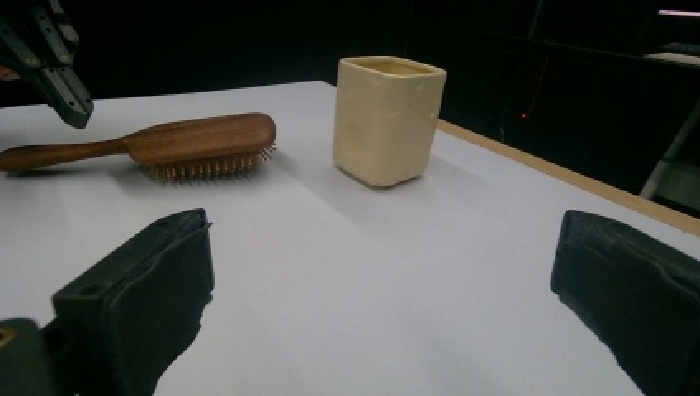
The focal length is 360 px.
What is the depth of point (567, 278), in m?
0.086
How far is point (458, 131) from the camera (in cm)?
56.5
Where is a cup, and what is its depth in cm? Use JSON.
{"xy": [385, 119], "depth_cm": 31.1}
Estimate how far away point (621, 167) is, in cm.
145.6
